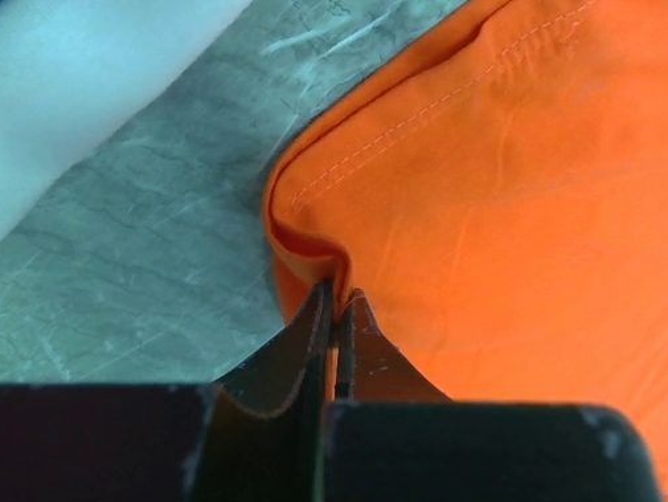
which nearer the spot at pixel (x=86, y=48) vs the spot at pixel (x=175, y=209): the spot at pixel (x=86, y=48)
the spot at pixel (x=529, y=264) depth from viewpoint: 21.6 centimeters
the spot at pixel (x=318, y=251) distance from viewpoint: 16.3 centimeters
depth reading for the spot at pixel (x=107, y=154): 13.1 centimeters
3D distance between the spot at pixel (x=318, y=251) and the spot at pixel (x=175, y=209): 4.4 centimeters
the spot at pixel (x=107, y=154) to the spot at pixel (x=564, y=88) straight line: 14.1 centimeters
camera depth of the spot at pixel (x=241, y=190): 15.0 centimeters
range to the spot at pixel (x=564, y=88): 16.6 centimeters
